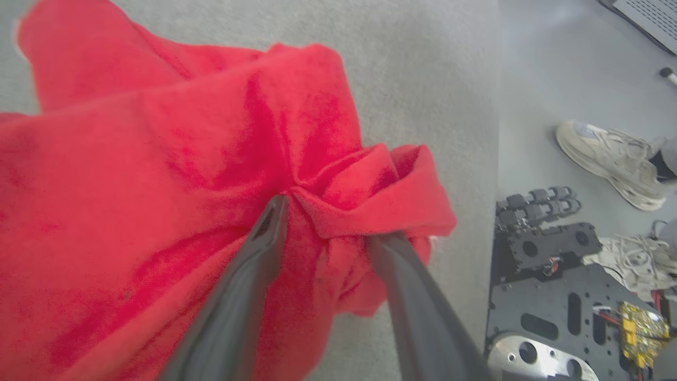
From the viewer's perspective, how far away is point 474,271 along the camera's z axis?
15.9 centimetres

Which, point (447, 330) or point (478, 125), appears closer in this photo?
point (447, 330)

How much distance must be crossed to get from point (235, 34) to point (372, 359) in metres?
0.226

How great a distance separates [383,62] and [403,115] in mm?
50

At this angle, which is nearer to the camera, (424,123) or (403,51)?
(424,123)

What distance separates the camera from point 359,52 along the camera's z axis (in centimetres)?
20.3

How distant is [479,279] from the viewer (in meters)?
0.158

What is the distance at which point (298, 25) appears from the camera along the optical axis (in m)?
0.202

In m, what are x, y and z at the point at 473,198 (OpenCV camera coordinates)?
(0.095, 0.011, 0.179)

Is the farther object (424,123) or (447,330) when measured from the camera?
(424,123)

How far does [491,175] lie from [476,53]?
129 mm

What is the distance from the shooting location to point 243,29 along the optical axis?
0.620ft

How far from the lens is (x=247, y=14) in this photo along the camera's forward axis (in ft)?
0.644

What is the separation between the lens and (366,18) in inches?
8.76

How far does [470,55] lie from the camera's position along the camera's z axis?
0.237m

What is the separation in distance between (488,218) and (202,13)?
0.255 meters

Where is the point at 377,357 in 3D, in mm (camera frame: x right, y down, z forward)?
(21, 89, 129)
